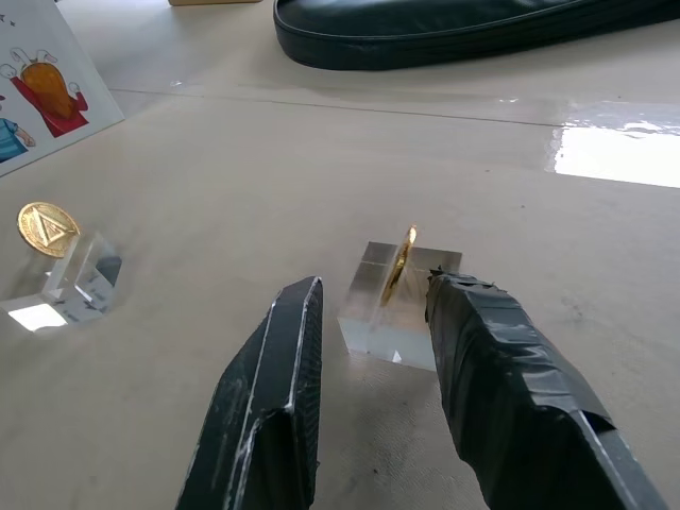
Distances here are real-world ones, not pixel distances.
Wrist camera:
Point [20, 221] is how far from point [333, 97]? -> 175 millimeters.
Quick one: point [443, 354] nearer the lens than point [121, 281]? Write 1 for yes and 0 for no. -> 1
Along the viewing direction, how far away is point [166, 291]? -> 161 millimeters.
How far are point [166, 291] and point [200, 341] from each other? -> 32 millimeters.
Which is closer: point [458, 452], point [333, 97]? -> Point [458, 452].
What's the depth to point [20, 221]? -> 143 millimeters.
What's the camera's distance to point [200, 341]? -> 140 millimeters.
Estimate the distance that separates point [121, 281] and point [443, 354]. -> 138 millimeters.
